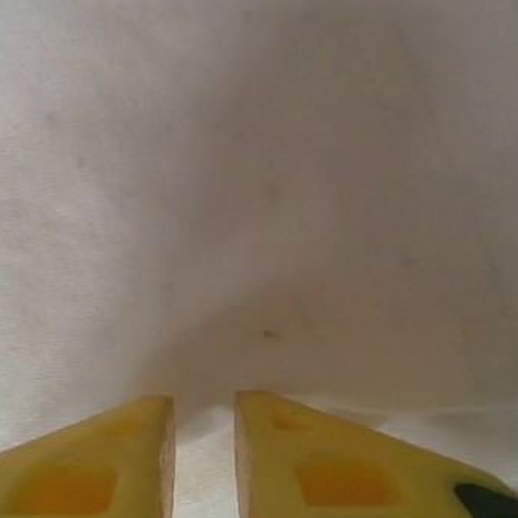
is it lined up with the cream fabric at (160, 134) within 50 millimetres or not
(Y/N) Y
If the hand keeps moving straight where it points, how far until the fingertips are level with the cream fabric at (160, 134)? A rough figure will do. 0.03 metres
